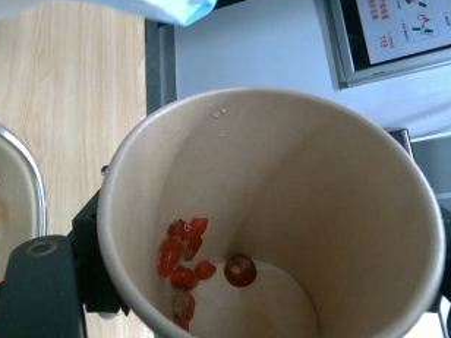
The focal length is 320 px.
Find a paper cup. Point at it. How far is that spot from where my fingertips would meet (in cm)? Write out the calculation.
Where the fingertips would meet: pixel (248, 186), depth ≈ 11.2 cm
Paper cup: pixel (273, 212), depth ≈ 13.0 cm
Ahead = object depth - fingertip depth = 13.0 - 11.2 = 1.8 cm
Right of the fingertips ≈ 1.2 cm
Down from the fingertips ≈ 1.2 cm
Total distance = √(ahead² + right² + down²) = √(1.8² + 1.2² + 1.2²) = 2.5 cm
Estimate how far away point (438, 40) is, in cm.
126.7
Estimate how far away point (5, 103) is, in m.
0.292
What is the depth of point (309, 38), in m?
1.497
